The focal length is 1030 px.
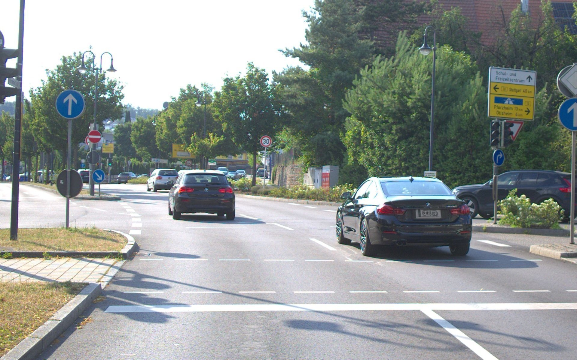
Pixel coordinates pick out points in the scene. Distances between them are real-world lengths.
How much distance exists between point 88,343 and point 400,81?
37.8 meters

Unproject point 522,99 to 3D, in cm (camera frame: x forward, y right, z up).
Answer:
(3721, 853, 278)

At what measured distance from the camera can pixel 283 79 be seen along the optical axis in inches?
2647

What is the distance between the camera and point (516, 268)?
1576 cm

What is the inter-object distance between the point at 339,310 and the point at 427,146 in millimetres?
32711

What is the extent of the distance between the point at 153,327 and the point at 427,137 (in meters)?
34.5

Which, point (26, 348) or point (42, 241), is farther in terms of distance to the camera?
point (42, 241)

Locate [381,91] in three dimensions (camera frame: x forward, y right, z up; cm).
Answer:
(4415, 408, 362)

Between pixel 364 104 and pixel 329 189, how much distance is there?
15.4 ft

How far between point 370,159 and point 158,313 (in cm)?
3694

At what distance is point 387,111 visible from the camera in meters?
46.1

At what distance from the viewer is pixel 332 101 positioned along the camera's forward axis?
55.8 m

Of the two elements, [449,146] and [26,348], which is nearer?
[26,348]

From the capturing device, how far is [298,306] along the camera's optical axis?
11124 millimetres

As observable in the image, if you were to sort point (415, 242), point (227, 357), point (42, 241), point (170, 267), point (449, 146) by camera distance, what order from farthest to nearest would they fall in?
1. point (449, 146)
2. point (42, 241)
3. point (415, 242)
4. point (170, 267)
5. point (227, 357)

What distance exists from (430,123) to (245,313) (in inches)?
1291

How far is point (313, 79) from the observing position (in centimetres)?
5616

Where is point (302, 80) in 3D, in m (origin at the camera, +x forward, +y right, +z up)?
(55.83, 0.84, 5.19)

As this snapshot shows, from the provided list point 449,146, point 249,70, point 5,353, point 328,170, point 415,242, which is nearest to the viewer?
point 5,353

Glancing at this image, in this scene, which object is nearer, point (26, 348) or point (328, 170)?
point (26, 348)

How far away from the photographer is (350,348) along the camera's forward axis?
28.3 ft

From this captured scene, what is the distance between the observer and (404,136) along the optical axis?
44.2 meters

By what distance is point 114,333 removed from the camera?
9.39 meters
